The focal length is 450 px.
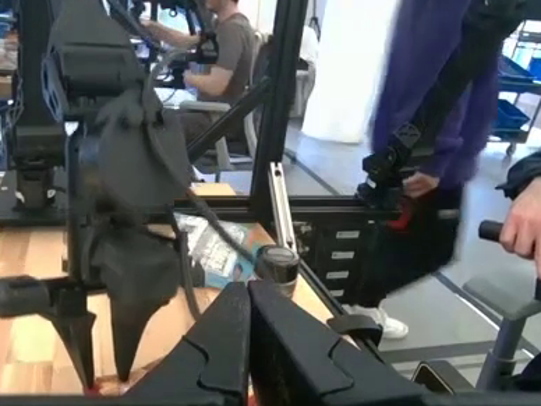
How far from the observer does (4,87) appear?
162.0 cm

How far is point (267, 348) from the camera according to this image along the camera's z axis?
0.271 ft

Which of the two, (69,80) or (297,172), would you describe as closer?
(69,80)

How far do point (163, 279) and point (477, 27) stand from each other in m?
0.586

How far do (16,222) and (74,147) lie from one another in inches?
14.34

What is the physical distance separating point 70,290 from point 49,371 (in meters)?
0.131

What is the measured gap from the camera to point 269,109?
70.2cm

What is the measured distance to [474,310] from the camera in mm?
2267

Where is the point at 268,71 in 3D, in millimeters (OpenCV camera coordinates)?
(-6, -195, 687)

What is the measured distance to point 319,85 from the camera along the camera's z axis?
3.998 meters

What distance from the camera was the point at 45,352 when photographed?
0.410 meters

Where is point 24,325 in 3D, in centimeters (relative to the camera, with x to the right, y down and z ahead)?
(-25.8, 12.9, 43.8)

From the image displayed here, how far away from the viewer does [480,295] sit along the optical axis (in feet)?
2.706

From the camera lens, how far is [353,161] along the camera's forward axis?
3911 millimetres

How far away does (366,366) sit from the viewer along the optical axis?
0.067 metres

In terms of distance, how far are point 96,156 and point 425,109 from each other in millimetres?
625

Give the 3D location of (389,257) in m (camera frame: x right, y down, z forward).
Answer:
(0.230, 0.108, 0.925)

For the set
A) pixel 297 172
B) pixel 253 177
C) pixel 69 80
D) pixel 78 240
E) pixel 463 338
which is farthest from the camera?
pixel 297 172

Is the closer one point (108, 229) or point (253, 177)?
point (108, 229)

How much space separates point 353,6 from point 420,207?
331.2 cm

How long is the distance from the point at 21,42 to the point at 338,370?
0.560 meters

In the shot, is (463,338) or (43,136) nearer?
(43,136)

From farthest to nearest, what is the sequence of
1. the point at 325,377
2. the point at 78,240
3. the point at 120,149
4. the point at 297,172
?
the point at 297,172 → the point at 78,240 → the point at 120,149 → the point at 325,377
